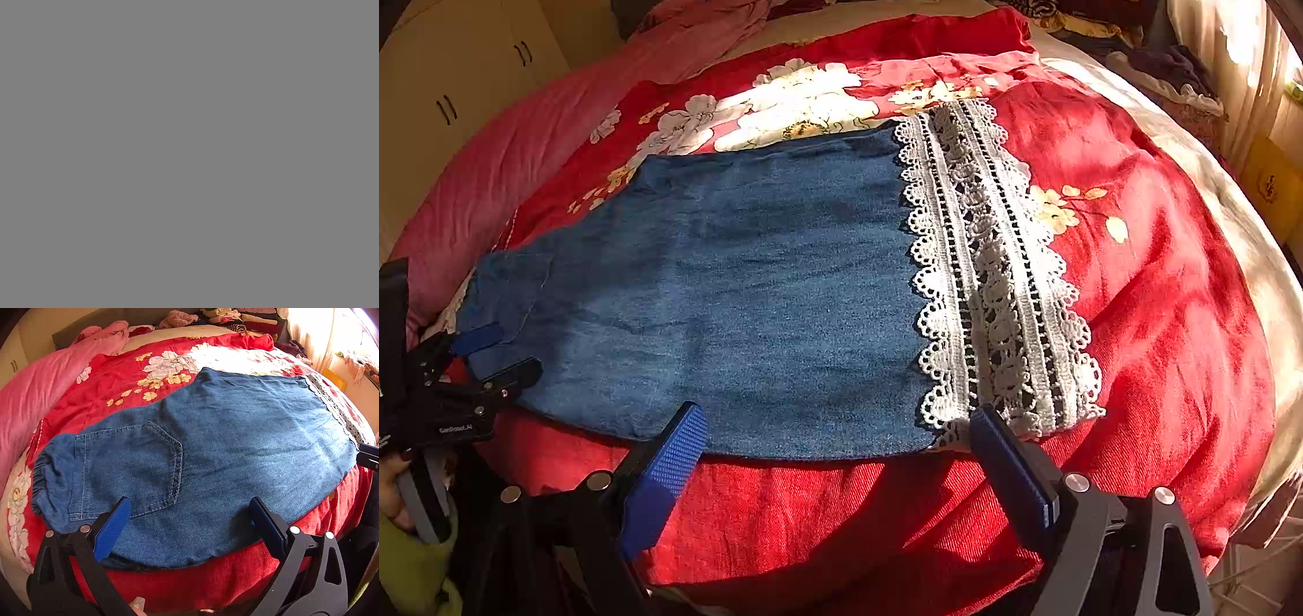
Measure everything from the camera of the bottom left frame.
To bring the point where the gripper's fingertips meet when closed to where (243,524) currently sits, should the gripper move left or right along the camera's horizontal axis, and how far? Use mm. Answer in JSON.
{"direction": "right", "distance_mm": 41}

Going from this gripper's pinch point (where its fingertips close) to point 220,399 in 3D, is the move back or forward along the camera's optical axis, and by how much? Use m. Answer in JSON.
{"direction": "forward", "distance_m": 0.041}

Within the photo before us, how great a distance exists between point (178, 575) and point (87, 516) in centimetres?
9.1

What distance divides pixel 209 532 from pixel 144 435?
112mm

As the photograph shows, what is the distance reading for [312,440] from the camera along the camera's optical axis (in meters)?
0.136

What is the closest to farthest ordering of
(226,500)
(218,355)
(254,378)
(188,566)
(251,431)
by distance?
(188,566), (226,500), (251,431), (254,378), (218,355)

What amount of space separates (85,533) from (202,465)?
0.103 metres

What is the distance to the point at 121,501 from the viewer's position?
0.093 metres

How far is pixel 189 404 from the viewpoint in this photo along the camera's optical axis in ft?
0.547

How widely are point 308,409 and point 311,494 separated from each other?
14.9 cm

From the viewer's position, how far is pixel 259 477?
0.117 m

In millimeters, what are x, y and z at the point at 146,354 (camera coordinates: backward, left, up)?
(-284, 107, 262)

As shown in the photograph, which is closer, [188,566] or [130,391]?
[188,566]

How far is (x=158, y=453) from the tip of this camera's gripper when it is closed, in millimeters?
49

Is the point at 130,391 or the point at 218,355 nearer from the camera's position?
the point at 130,391

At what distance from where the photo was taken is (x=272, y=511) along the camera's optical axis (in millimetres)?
100

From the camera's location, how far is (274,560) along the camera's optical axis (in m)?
0.095

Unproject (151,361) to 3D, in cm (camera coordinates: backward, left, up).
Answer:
(-28.5, 8.9, 23.6)

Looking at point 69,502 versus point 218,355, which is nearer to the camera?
point 69,502

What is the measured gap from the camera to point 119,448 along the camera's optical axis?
137 mm

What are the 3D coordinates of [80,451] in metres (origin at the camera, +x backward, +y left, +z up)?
(-0.126, 0.117, 0.008)

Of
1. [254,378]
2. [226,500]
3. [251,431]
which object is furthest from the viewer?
[254,378]

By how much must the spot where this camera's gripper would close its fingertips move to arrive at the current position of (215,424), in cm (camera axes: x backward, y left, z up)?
(-1.7, -2.7, 7.1)

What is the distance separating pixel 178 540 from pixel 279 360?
20.70 inches

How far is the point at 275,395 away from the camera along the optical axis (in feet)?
0.583

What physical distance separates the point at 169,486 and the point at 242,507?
61 mm

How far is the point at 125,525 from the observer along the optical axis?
9.3 cm
